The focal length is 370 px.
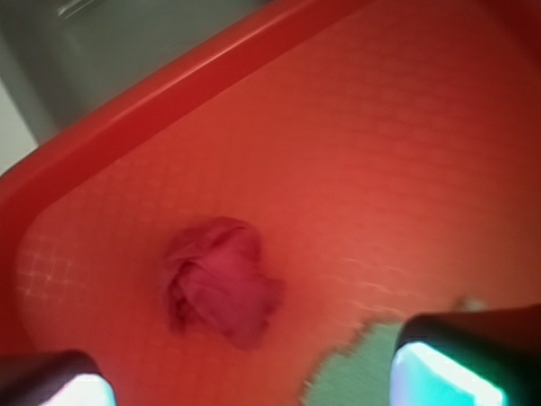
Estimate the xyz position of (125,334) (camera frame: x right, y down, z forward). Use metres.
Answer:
(-0.059, 0.053, 0.146)

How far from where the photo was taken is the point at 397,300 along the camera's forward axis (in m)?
0.149

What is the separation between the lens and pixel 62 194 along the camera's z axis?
0.154m

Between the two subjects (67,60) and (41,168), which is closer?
(41,168)

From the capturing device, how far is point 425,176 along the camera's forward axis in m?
0.159

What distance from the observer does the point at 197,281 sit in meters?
0.117

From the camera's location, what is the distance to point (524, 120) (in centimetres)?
16.4

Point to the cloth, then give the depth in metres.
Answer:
(353, 405), 0.140 metres

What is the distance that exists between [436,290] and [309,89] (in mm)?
100

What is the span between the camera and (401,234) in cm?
15.4

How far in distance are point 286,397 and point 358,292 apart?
0.166 ft

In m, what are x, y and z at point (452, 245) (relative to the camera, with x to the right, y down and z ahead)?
(0.075, 0.017, 0.154)

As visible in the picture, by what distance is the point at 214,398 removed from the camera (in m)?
0.141

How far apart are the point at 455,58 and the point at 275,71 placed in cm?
8.2

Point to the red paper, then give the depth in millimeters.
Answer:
(220, 297), 117 millimeters

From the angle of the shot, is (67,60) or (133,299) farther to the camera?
(67,60)

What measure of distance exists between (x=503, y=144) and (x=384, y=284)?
0.081 m

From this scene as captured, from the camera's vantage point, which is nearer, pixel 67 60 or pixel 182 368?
pixel 182 368

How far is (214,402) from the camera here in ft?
0.464
